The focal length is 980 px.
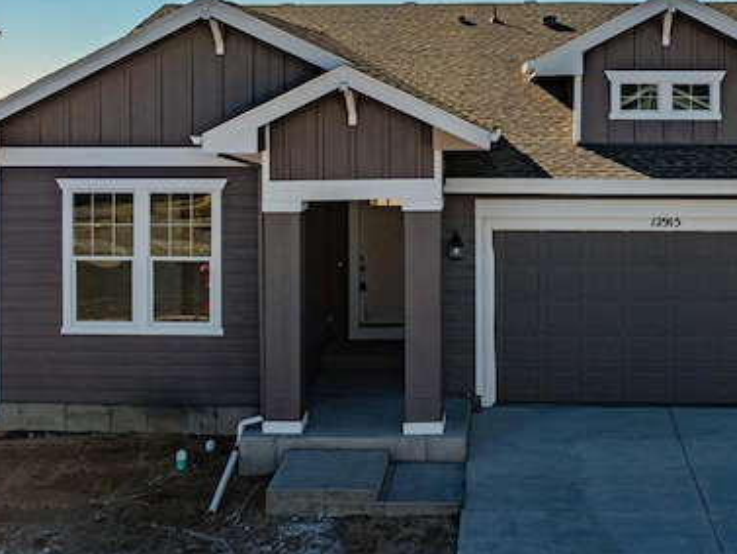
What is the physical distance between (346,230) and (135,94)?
11.7 feet

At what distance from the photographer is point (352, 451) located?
9.42 metres

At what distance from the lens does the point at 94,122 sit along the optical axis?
10.7 m

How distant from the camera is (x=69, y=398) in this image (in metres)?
11.0

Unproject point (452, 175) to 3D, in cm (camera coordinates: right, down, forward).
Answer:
(90, -109, 1048)

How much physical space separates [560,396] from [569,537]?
352 centimetres

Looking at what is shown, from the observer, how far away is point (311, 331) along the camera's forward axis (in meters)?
11.1

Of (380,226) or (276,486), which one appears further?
(380,226)

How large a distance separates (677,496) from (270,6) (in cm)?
1057

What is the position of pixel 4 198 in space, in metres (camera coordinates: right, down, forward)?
(-3.91, -0.85, 10.95)

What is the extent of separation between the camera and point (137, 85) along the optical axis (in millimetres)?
10685

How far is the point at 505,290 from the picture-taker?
10.9 metres

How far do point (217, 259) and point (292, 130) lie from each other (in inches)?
76.1

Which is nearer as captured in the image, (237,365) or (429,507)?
(429,507)

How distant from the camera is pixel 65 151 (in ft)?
35.3

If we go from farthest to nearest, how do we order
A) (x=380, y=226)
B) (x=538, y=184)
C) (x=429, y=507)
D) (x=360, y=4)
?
1. (x=360, y=4)
2. (x=380, y=226)
3. (x=538, y=184)
4. (x=429, y=507)

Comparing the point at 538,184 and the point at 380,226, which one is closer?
the point at 538,184

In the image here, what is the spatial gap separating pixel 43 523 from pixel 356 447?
2808 millimetres

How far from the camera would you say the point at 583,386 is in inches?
430

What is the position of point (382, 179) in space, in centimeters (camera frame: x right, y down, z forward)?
(13, -93, 939)

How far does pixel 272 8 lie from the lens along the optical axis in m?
15.6

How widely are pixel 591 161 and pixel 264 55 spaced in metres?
3.70

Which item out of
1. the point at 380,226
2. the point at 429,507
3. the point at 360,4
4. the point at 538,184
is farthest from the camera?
the point at 360,4
